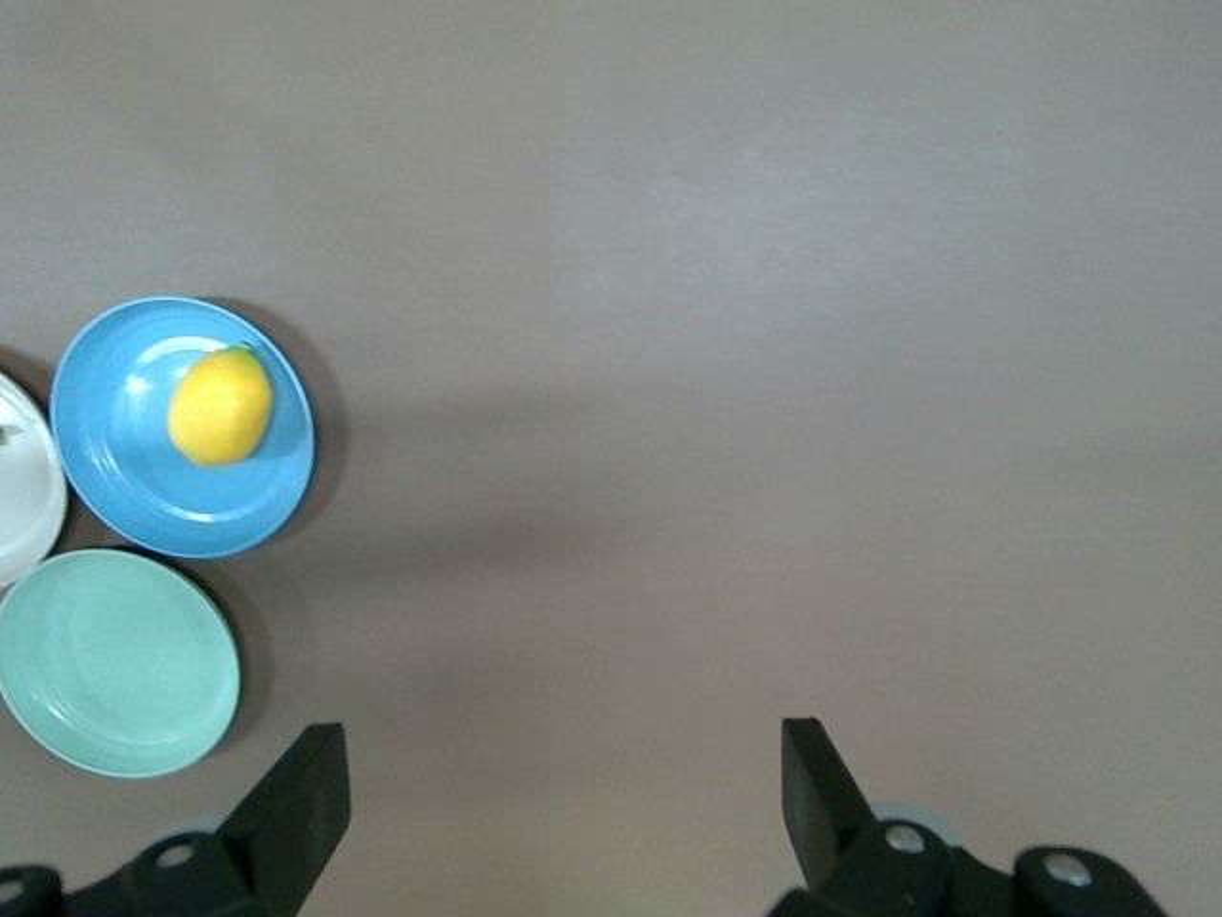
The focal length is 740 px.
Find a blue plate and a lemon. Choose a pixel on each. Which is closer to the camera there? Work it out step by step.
Blue plate: at (125, 488), depth ≈ 57.8 cm
Lemon: at (220, 402), depth ≈ 51.6 cm
Compare the depths: 51.6 < 57.8
Closer: lemon
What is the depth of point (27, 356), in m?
0.576
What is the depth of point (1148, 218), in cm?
52.3
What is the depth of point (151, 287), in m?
0.560
